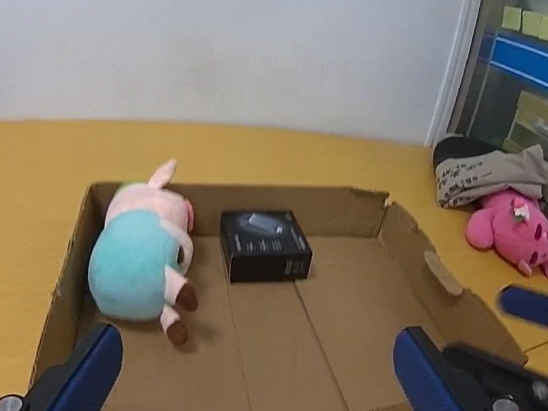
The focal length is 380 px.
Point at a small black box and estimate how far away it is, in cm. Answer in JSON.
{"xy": [265, 244], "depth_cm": 46.2}
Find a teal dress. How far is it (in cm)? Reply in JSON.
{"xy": [138, 250], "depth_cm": 33.9}
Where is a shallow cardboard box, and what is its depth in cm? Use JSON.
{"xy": [417, 250], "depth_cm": 50.1}
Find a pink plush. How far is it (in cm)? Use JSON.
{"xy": [516, 232], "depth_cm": 58.1}
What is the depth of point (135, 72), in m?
0.854
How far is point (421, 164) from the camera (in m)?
0.987
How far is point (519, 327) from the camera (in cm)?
46.6
